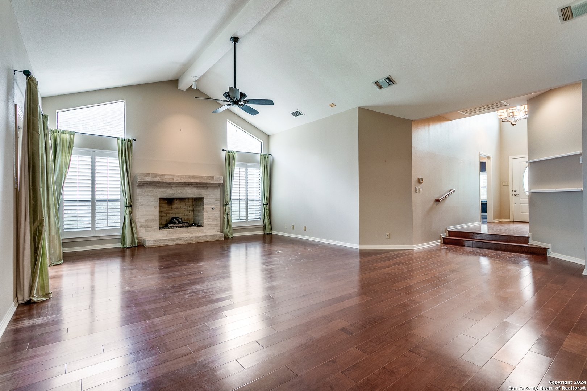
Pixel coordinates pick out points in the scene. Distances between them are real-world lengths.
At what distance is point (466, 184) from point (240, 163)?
6.67 meters

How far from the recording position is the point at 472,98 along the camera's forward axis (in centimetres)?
508

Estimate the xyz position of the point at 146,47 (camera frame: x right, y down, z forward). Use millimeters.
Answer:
(-2595, -2608, 4895)

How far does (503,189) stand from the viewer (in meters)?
9.53

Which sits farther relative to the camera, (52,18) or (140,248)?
(140,248)

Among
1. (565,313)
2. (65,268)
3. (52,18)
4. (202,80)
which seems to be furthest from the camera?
(202,80)

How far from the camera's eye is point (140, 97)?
6.85 metres

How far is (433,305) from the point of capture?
2857mm

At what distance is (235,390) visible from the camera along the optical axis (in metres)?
1.59

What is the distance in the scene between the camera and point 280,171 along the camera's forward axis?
8602 millimetres

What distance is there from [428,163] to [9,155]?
7.29 metres

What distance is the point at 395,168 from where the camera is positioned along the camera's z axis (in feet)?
20.5

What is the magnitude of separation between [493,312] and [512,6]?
3428 mm

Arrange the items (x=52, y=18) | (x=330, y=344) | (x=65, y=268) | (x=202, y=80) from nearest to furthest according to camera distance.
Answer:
(x=330, y=344) < (x=52, y=18) < (x=65, y=268) < (x=202, y=80)

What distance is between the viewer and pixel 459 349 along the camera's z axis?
2.01 metres

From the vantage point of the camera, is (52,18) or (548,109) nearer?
(52,18)

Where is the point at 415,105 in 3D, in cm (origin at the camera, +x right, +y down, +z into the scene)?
(245, -181, 556)

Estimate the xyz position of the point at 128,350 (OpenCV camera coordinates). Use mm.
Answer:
(-1210, 1141, 2031)

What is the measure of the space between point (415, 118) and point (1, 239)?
22.5 ft

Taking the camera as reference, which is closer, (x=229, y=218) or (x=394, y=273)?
(x=394, y=273)

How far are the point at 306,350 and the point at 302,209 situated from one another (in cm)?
577

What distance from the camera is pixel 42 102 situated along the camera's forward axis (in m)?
5.75

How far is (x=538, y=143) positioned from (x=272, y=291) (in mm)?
6050
